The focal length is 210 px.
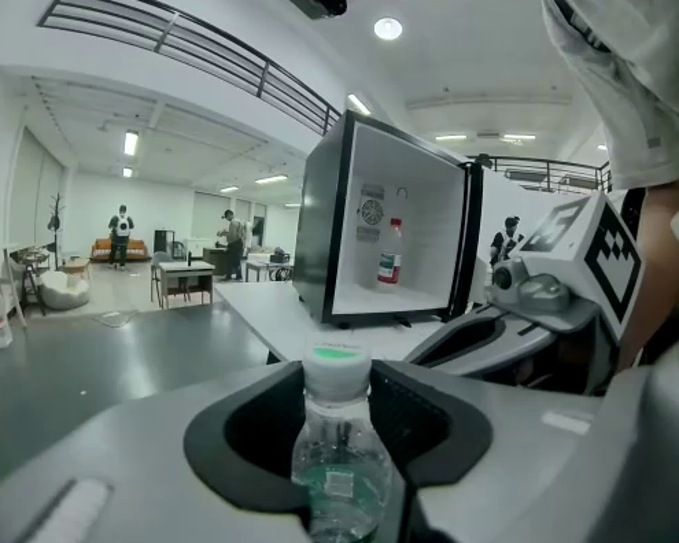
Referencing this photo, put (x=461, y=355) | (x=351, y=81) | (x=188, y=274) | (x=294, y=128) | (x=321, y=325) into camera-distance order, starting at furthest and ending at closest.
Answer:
1. (x=351, y=81)
2. (x=294, y=128)
3. (x=188, y=274)
4. (x=321, y=325)
5. (x=461, y=355)

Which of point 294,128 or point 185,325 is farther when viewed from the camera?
point 294,128

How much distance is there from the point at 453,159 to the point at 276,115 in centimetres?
306.5

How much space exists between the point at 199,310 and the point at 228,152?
3.111 metres

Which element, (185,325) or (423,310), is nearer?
(423,310)

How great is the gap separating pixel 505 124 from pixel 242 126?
26.263 ft

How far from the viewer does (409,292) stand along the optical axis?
26.27 inches

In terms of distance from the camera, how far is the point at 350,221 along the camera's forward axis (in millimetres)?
647

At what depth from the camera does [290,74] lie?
2592 millimetres

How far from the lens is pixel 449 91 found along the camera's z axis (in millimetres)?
4429

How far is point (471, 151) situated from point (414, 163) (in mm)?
8915

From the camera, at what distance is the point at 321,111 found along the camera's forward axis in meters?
3.439

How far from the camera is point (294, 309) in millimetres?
575

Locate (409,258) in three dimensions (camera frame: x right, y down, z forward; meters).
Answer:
(0.252, -0.046, 0.728)

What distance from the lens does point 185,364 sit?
122.7cm

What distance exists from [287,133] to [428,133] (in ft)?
22.030

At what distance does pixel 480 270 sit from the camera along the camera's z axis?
56.7 centimetres

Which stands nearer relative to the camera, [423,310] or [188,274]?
[423,310]

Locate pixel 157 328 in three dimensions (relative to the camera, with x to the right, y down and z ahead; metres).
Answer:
(-1.732, 0.564, 1.571)

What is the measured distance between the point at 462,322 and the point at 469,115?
8375 millimetres

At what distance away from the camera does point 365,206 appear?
649mm

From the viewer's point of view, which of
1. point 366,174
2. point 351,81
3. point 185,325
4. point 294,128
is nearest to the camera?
point 366,174

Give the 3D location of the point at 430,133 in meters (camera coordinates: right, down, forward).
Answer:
(3.548, -5.318, 6.787)
